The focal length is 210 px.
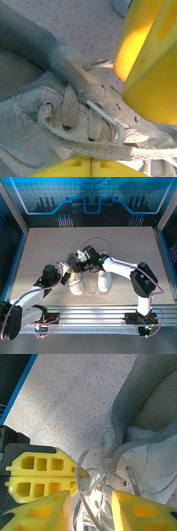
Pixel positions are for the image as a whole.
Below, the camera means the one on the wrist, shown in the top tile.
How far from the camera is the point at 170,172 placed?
4.17 inches

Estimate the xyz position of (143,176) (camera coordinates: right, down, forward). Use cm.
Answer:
(1.9, 3.0, 7.0)

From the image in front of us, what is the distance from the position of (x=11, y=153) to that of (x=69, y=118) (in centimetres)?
4.6

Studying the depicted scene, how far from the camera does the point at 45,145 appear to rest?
10.2 cm

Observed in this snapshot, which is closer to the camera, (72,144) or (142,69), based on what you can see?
(142,69)

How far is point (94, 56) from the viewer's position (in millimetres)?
250

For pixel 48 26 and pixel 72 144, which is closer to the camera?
pixel 72 144

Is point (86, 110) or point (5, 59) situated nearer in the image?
point (86, 110)

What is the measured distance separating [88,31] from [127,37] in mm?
195

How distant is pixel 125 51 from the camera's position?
3.53 inches

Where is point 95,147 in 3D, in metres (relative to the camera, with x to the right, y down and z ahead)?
(0.003, 0.026, 0.088)

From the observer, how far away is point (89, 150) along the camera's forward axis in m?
0.09

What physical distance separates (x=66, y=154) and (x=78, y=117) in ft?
0.07

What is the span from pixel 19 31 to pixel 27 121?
7.3 centimetres

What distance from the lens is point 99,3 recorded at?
310 millimetres

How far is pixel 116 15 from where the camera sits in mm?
296

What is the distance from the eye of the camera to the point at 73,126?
0.10m
